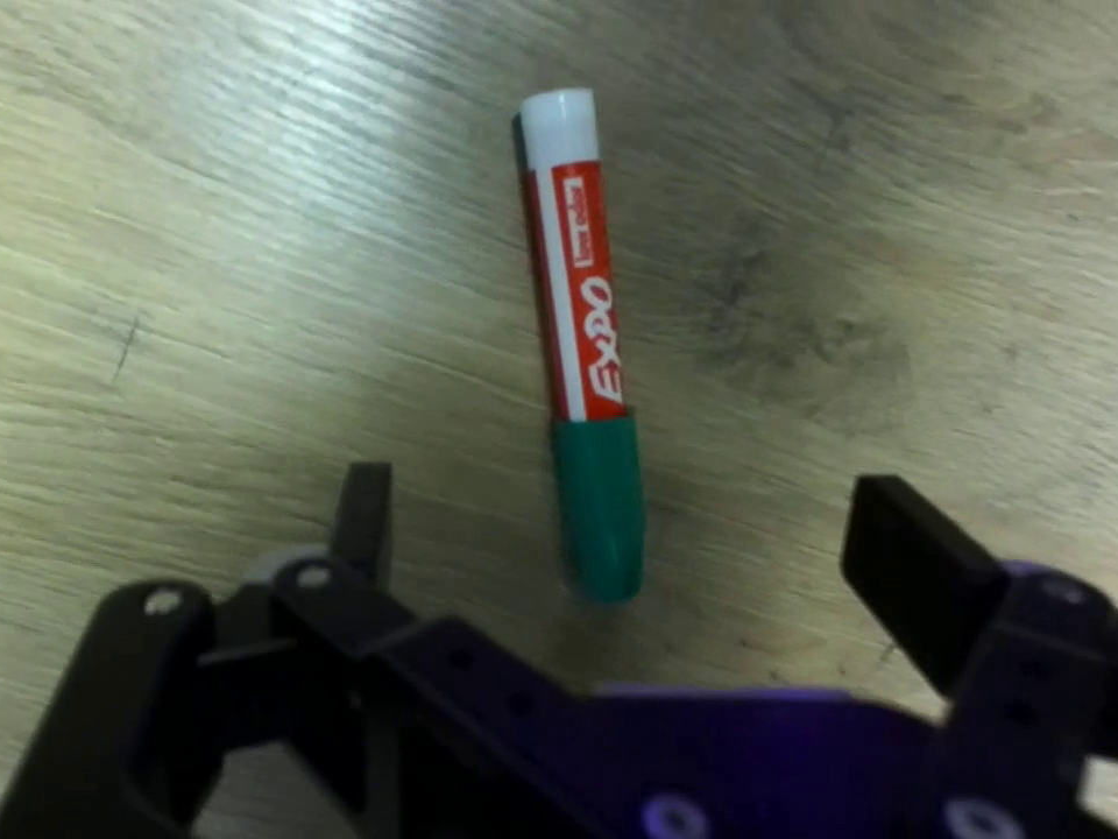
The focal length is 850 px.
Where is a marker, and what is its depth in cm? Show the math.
Position in the image: (579, 293)
Endpoints: (553, 90), (612, 603)
Size in the image = √((612 - 553)² + (603 - 90)²) = 516 px
Actual size ≈ 13.3 cm
Depth = focal length · actual size / size in the image = 850 · 13.3 / 516 = 21.9 cm
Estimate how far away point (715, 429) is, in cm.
24.1
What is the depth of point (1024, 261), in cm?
24.7
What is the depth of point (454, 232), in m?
0.221
